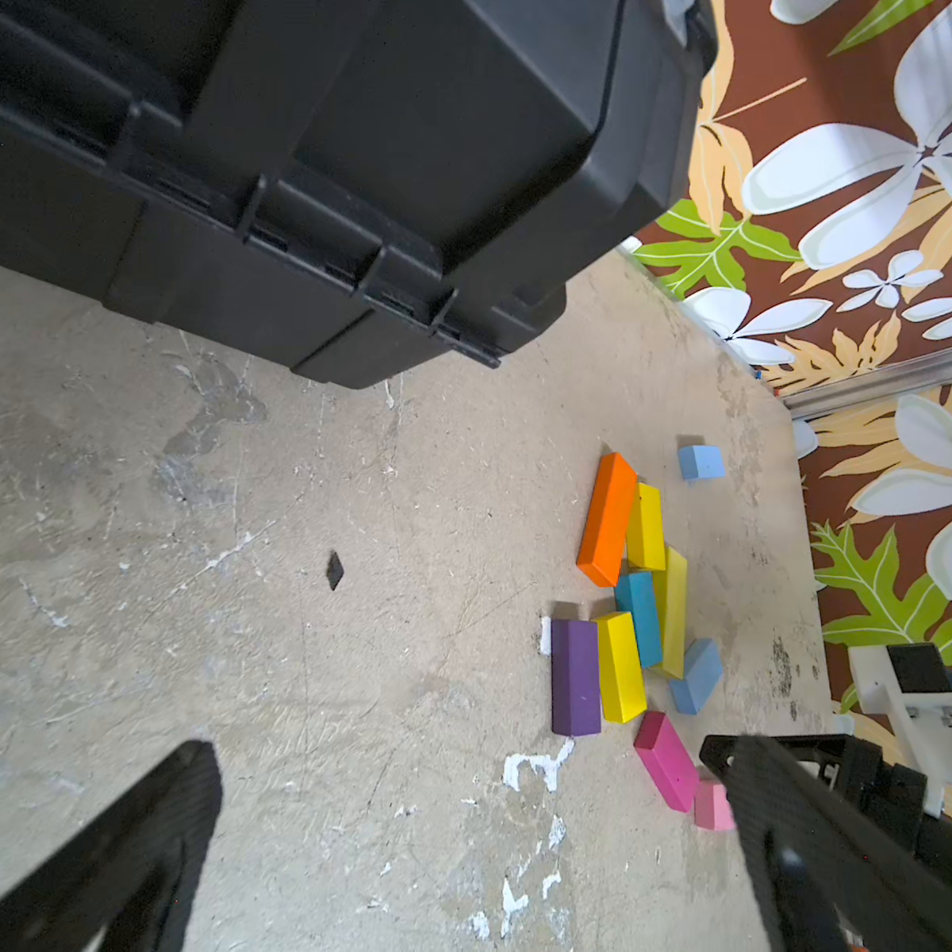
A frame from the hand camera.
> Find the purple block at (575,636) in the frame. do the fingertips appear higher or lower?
Lower
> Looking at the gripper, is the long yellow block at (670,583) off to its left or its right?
Right
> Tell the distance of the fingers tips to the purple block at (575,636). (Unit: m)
0.236 meters
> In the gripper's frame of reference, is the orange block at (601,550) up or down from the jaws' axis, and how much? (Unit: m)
Down: 0.120 meters
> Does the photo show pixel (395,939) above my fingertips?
No
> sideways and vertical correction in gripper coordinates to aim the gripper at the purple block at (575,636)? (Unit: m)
Right: 0.055 meters, then down: 0.141 meters
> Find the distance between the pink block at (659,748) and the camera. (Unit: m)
0.361 meters
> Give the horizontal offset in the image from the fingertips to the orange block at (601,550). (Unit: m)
Right: 0.080 meters
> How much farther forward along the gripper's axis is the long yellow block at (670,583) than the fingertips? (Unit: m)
0.268 meters
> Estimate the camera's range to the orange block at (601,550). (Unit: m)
0.359 meters
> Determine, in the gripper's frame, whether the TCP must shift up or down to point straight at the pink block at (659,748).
Down
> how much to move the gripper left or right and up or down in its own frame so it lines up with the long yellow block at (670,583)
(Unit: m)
Right: 0.145 meters, then down: 0.172 meters
